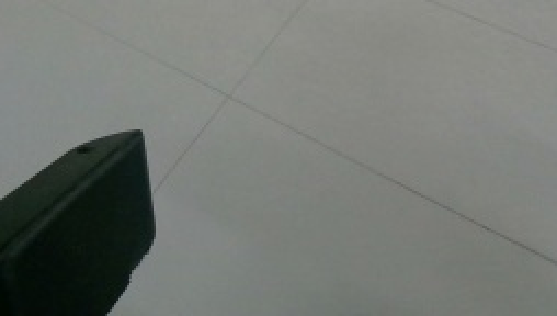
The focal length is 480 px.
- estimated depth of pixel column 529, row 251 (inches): 7
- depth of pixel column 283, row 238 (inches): 7
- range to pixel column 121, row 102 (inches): 9
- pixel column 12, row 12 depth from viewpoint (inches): 10
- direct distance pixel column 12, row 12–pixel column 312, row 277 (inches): 8
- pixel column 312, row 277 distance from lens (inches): 7
